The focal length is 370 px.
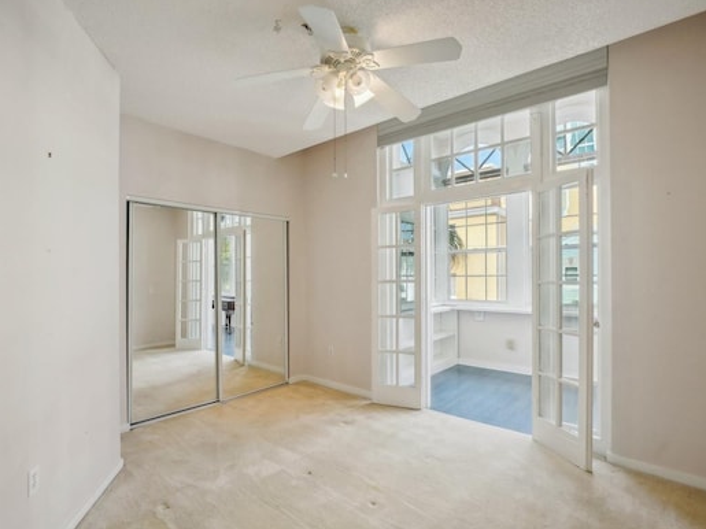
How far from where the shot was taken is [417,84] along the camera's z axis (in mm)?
2706

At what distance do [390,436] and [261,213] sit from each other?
265 centimetres

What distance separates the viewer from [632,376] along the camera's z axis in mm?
2511

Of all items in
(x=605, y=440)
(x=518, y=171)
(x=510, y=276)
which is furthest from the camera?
(x=510, y=276)

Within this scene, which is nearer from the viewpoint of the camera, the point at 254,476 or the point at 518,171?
the point at 254,476

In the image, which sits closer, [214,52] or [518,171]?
[214,52]

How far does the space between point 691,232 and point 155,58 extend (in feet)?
11.4

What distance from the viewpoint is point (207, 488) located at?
218 centimetres

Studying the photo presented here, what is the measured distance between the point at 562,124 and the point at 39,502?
3963 mm

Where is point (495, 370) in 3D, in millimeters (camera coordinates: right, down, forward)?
(1954, 1474, 5147)

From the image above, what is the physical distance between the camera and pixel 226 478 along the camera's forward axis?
2.29 m

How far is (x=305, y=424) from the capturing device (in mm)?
3171

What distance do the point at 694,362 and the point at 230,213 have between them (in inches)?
152

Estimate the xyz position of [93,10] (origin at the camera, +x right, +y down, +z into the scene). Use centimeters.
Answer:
(-132, -129, 184)

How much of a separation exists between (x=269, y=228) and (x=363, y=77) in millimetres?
2559

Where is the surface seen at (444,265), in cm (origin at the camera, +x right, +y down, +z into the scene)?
(142, 2, 586)

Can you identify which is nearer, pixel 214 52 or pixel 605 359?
pixel 214 52

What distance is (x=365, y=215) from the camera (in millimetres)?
3983

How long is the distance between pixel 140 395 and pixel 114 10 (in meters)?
2.87

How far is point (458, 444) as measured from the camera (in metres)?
2.84

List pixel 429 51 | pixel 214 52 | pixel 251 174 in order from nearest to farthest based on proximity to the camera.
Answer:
pixel 429 51
pixel 214 52
pixel 251 174

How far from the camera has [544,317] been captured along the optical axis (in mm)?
2894

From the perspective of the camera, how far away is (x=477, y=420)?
3382mm
